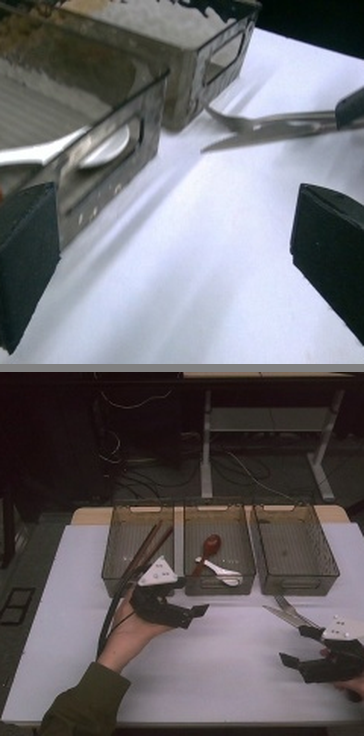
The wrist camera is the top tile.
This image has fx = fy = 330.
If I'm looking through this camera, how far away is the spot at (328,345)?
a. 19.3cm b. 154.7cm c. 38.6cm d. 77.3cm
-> a. 19.3cm
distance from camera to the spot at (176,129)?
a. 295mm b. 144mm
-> a. 295mm
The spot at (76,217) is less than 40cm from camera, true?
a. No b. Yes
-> b. Yes
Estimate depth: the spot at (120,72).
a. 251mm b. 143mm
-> a. 251mm
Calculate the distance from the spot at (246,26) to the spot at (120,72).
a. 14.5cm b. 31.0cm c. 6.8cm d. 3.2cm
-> a. 14.5cm
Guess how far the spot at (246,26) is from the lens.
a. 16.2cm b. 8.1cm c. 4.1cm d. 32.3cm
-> d. 32.3cm
